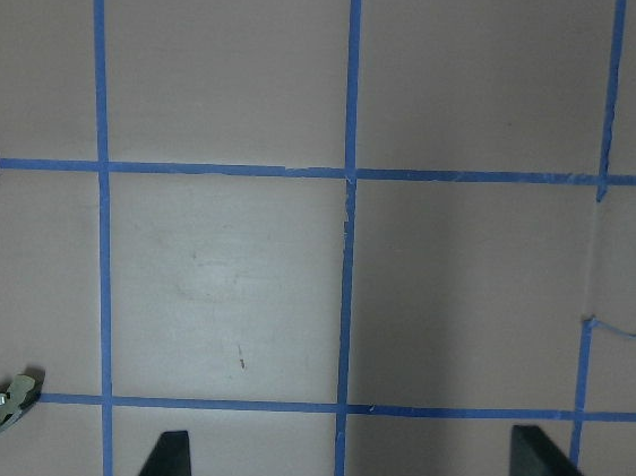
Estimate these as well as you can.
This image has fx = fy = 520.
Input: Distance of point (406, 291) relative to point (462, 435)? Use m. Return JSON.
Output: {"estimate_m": 0.163}
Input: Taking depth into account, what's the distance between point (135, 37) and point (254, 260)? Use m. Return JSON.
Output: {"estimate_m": 0.238}
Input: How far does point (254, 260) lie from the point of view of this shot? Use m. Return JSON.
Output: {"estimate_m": 0.518}
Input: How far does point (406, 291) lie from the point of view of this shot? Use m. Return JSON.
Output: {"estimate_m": 0.522}
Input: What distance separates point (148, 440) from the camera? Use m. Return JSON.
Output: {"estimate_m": 0.536}
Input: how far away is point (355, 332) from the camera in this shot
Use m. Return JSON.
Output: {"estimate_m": 0.526}
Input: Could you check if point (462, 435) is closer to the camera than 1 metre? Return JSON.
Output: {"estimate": true}
